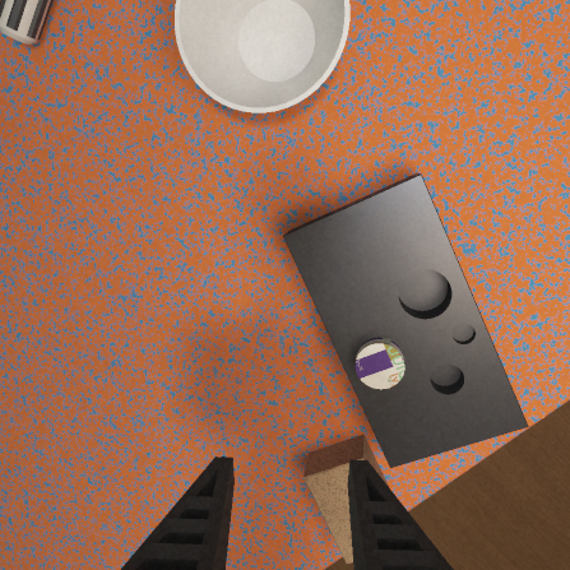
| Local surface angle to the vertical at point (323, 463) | 0° |
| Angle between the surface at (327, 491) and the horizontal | 0° |
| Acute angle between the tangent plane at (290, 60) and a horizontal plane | 0° |
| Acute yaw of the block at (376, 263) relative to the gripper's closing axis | 64° |
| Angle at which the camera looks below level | 73° |
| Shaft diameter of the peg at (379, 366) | 3 cm |
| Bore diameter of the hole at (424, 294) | 3 cm |
